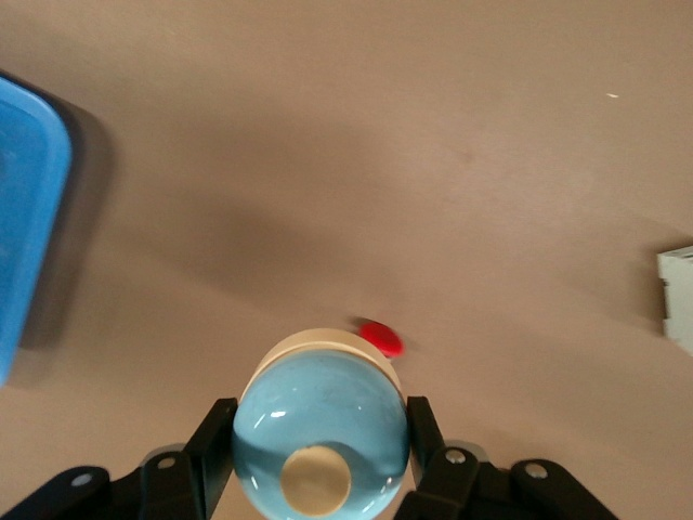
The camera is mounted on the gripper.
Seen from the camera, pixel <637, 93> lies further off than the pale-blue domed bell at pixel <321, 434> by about 0.175 m.
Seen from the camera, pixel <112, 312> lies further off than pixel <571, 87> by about 0.062 m.
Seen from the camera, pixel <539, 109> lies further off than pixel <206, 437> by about 0.174 m.
